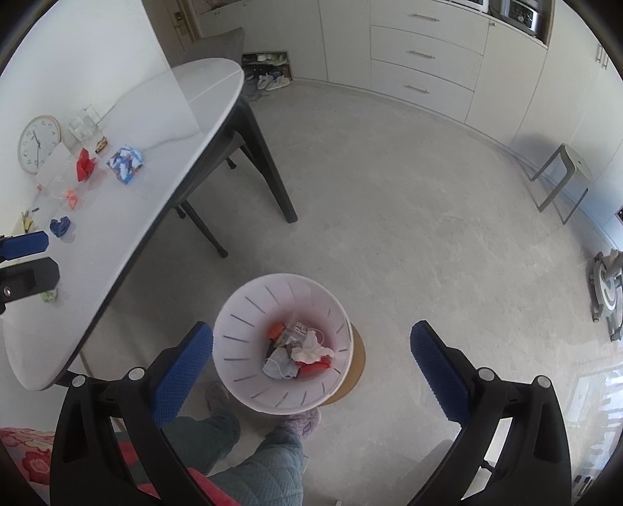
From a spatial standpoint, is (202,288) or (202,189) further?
(202,189)

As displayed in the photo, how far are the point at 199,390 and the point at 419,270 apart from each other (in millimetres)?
1069

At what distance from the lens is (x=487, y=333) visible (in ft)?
2.57

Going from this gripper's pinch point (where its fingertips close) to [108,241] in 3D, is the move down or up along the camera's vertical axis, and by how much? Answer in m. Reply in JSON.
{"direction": "up", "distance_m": 0.057}

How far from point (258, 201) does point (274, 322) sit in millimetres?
793

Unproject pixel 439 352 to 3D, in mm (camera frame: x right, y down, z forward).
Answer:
(49, 37, 78)

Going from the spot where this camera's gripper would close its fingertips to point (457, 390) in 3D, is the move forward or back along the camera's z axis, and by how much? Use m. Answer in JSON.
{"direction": "back", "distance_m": 0.068}

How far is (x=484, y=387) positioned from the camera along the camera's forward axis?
55 millimetres

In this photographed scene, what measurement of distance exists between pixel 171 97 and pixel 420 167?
48.60 inches

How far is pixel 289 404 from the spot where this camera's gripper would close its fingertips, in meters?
0.33

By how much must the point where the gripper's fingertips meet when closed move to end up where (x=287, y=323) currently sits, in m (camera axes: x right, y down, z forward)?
(-0.058, 0.124, 0.432)

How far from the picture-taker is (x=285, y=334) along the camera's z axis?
0.54 metres

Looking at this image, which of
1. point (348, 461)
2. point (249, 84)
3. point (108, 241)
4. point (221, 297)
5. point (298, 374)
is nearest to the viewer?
point (108, 241)

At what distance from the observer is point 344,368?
0.36 metres

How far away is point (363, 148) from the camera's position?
1294mm

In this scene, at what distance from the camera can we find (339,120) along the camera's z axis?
144.9cm

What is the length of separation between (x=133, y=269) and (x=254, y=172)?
92.0 centimetres

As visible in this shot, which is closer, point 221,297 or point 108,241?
point 108,241

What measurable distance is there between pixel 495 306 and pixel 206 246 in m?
1.40

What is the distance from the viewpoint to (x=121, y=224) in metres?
0.26

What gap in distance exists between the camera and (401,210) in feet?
3.55

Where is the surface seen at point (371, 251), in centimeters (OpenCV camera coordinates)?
(25.9, -2.1, 100.7)

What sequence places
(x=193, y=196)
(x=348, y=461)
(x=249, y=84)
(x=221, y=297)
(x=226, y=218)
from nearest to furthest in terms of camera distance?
(x=348, y=461), (x=221, y=297), (x=226, y=218), (x=193, y=196), (x=249, y=84)

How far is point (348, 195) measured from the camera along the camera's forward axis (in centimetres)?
115.2

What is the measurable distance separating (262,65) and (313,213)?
193.6 cm

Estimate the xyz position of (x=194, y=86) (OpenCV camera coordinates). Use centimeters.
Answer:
(-29.8, -43.5, 44.5)

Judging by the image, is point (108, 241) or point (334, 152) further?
point (334, 152)
